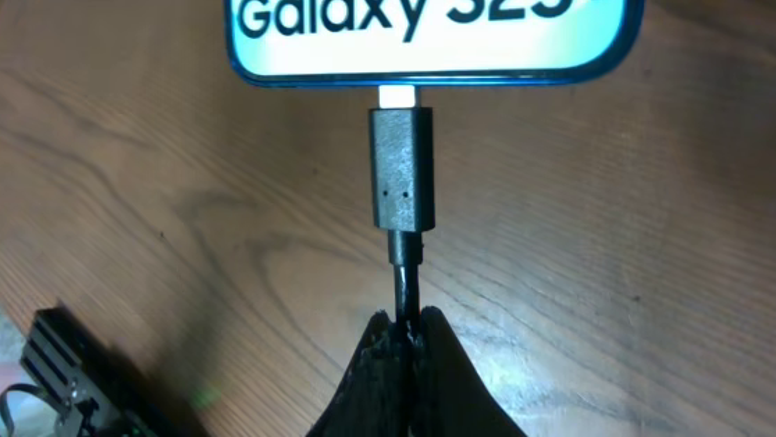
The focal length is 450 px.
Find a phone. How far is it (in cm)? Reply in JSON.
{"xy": [360, 10], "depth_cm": 8.0}
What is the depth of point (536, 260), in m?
0.255
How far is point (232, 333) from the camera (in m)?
0.360
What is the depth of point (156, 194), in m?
0.424
